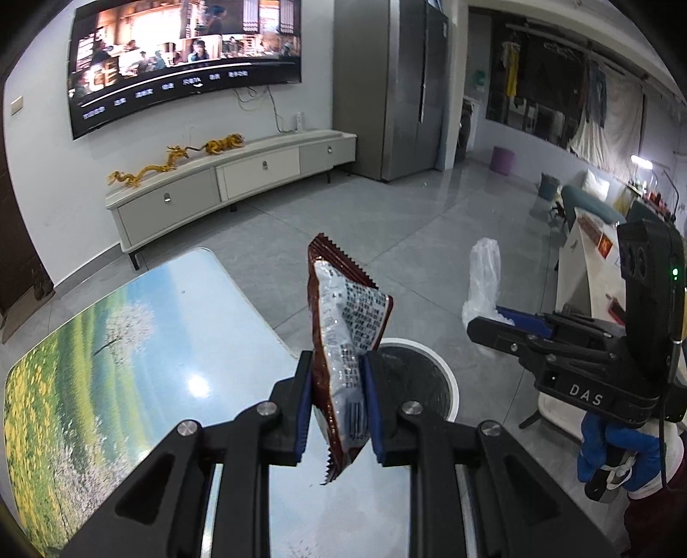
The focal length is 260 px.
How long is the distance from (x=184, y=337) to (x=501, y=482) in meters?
0.343

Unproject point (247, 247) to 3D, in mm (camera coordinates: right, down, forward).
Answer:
(-463, -207, 1261)

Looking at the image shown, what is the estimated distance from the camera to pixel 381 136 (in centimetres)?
175.4

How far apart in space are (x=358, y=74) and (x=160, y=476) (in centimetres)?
226.7

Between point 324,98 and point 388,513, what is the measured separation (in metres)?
2.405

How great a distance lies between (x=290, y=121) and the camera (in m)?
1.688

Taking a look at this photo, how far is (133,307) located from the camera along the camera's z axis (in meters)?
0.321

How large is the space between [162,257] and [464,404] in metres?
1.532

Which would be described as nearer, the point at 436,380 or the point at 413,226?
the point at 436,380

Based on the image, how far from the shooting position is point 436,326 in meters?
0.905

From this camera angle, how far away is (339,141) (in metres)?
1.786

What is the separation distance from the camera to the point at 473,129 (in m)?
2.887

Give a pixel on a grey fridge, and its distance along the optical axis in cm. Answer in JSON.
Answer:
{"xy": [387, 86], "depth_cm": 146.8}

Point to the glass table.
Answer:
(129, 344)

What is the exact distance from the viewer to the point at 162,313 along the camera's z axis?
1.039 feet

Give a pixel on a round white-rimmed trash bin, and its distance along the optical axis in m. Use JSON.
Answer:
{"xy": [447, 378], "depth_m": 0.472}

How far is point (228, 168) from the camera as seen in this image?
1290 mm

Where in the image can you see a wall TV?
[185,56]

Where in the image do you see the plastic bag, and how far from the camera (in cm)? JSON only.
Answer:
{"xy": [483, 275], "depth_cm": 16.7}

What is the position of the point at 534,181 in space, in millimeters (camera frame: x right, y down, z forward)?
(2784, -1536, 2778)

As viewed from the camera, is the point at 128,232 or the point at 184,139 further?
the point at 184,139

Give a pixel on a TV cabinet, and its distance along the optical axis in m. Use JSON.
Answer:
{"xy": [232, 180], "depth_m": 1.355}
